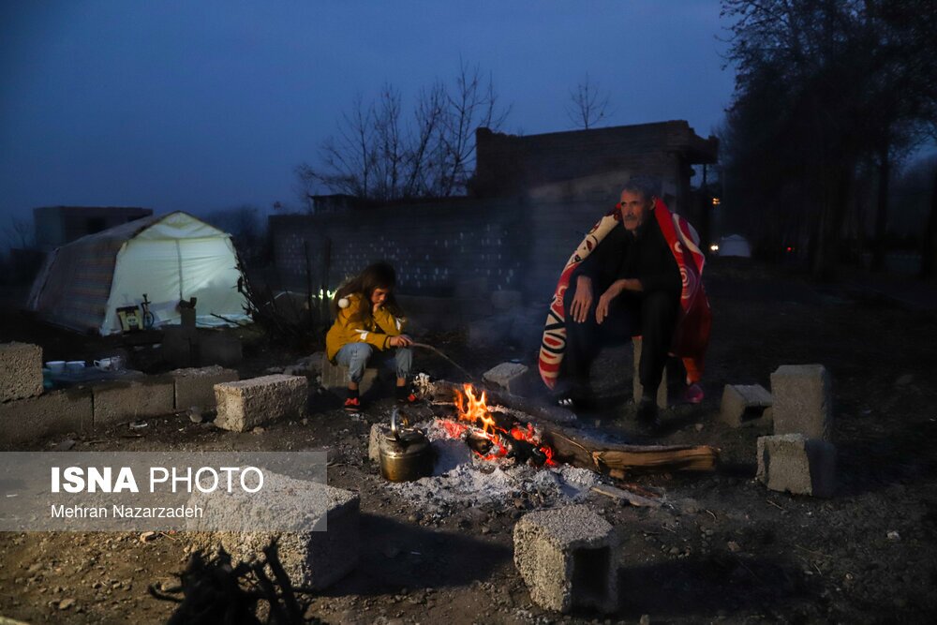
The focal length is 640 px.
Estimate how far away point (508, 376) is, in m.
5.250
